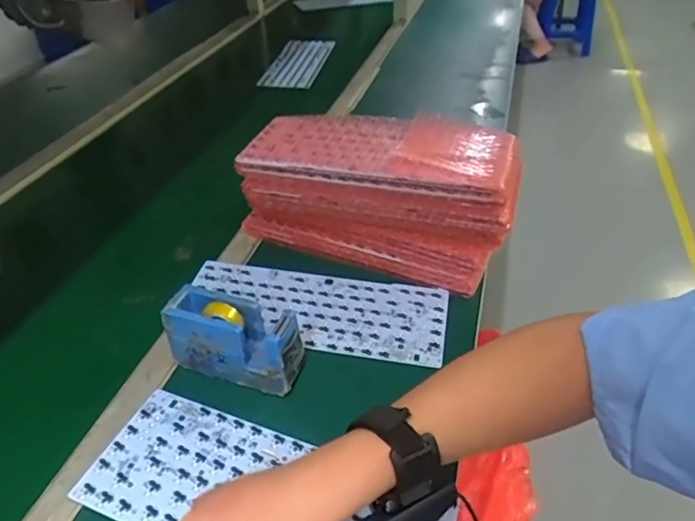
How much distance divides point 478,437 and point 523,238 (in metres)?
1.132

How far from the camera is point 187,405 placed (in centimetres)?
54.1

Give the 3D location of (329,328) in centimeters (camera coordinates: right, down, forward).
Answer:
(-2.0, 7.6, 61.9)

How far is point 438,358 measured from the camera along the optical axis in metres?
0.583

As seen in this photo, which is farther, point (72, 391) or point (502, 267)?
point (502, 267)

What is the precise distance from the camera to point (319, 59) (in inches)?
52.30

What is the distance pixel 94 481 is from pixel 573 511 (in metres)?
0.657

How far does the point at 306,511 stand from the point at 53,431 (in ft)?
2.299

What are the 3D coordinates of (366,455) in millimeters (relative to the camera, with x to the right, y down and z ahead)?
(12, 126, 356)

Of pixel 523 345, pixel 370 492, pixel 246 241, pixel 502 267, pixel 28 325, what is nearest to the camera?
pixel 370 492

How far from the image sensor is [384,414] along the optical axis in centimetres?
37.1

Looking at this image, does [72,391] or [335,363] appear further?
[72,391]

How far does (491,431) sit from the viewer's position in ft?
1.339

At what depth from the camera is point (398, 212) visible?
0.632 meters

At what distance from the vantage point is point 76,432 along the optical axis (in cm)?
87.9

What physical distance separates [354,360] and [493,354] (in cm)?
20.4

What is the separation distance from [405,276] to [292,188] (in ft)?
0.571

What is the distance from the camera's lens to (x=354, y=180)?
623 millimetres

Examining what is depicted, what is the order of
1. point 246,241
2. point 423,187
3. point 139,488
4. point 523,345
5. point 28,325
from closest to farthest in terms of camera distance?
point 523,345 → point 139,488 → point 423,187 → point 246,241 → point 28,325

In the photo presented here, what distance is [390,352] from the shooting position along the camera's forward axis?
59.0cm

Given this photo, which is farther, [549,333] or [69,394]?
[69,394]

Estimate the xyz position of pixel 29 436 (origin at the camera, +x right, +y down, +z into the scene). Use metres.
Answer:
(-0.493, 0.274, 0.857)

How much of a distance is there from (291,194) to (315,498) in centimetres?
39.3
